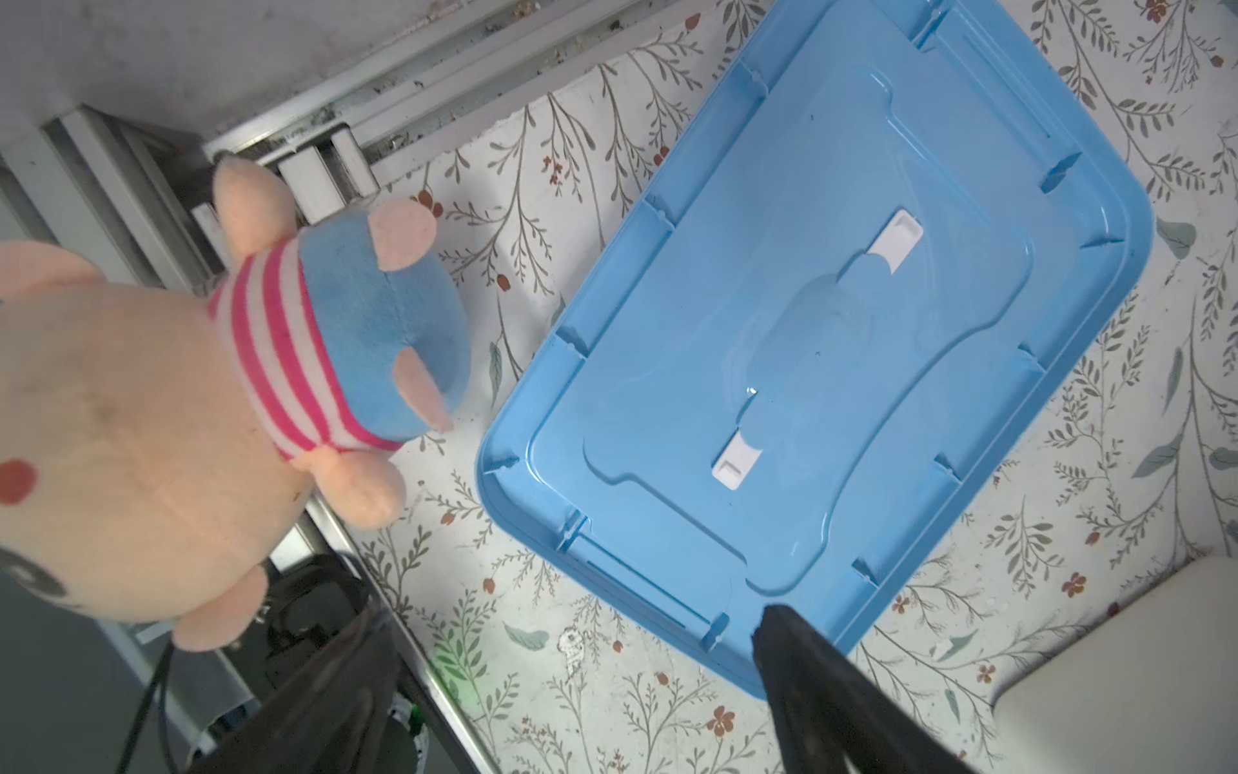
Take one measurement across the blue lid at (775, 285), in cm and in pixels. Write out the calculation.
Real size ~ 24.8 cm
Edges: (646, 191), (1006, 452)
Size in pixels = sqrt((1006 - 646)**2 + (452 - 191)**2) = 445 px
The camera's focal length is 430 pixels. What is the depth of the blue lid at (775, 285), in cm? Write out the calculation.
Depth = focal length * real size / size in pixels = 430 * 24.8 / 445 = 24.0 cm
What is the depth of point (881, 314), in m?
0.235
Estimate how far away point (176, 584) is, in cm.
14.4
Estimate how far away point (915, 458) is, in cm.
25.1
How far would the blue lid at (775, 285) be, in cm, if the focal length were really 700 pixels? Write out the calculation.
Depth = focal length * real size / size in pixels = 700 * 24.8 / 445 = 39.0 cm
